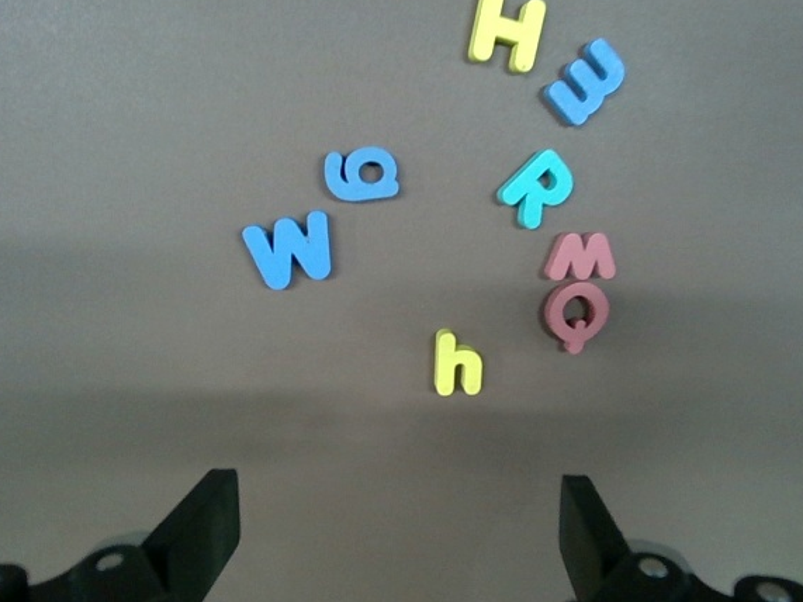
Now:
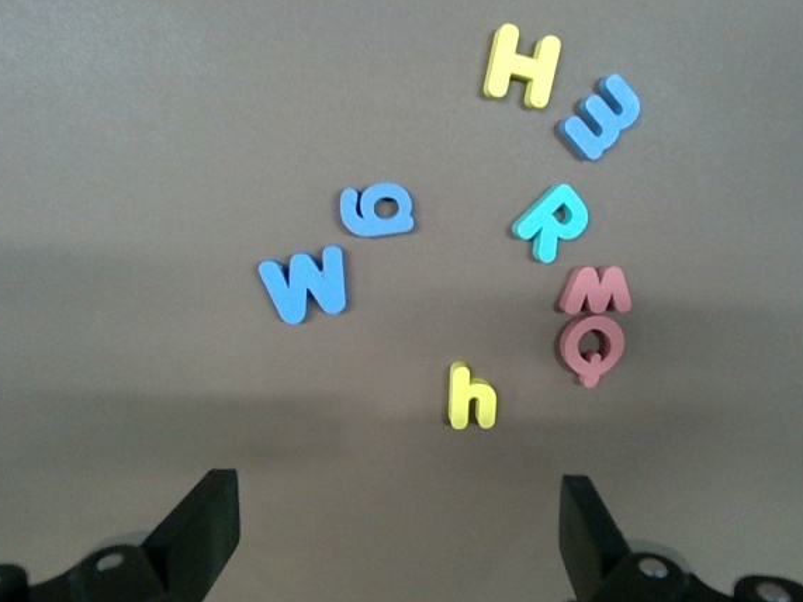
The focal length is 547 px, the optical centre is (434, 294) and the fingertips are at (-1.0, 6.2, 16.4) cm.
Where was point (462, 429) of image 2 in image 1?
[448, 396]
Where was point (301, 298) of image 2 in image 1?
[286, 264]
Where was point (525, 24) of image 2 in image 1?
out of view
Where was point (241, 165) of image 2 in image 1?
[223, 128]
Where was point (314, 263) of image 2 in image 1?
[298, 228]
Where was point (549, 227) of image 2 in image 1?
[534, 192]
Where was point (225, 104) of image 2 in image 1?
[207, 65]
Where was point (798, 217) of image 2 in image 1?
[778, 187]
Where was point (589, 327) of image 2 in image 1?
[574, 293]
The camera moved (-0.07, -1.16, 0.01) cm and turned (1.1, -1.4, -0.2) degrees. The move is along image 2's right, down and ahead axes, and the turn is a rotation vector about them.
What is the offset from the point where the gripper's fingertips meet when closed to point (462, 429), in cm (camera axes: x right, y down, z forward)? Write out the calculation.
Same point in image 1: (448, 396)
Lens distortion: small
Without the rotation = (448, 396) rotated by (-1.1, 1.4, 0.2) degrees = (461, 407)
Parallax in y = 407 - 429 = -22 px
Pixels from centre = 407 - 294 = 113 px
Depth = (focal length * move down - pixels from centre * move ahead) / parallax = (547 * (-1.16) - 113 * 0.01) / (-22) = (-634.52 - 1.13) / (-22) = -635.65 / (-22) = 28.9 cm
Right of the camera = (x - centre x) * depth / focal length = (462 - 434) * 28.9 / 547 = 1.5 cm
Down from the camera = (y - centre y) * depth / focal length = (429 - 294) * 28.9 / 547 = 7.1 cm
Offset = (right, down, depth) - fingertips = (1.5, 7.1, 28.9) - (-1.0, 6.2, 16.4) = (2.5, 0.9, 12.5) cm
Would the fingertips close on that exact spot? no
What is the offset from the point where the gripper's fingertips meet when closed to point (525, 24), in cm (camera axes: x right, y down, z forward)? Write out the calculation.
Same point in image 1: out of view, so can't triangulate
Depth ≈ 25.1 cm
Right of the camera = (x - centre x) * depth / focal length = (525 - 434) * 25.1 / 547 = 4.2 cm
Down from the camera = (y - centre y) * depth / focal length = (24 - 294) * 25.1 / 547 = -12.4 cm
Offset = (right, down, depth) - fingertips = (4.2, -12.4, 25.1) - (-1.0, 6.2, 16.4) = (5.2, -18.6, 8.7) cm
Would the fingertips close on that exact spot? no
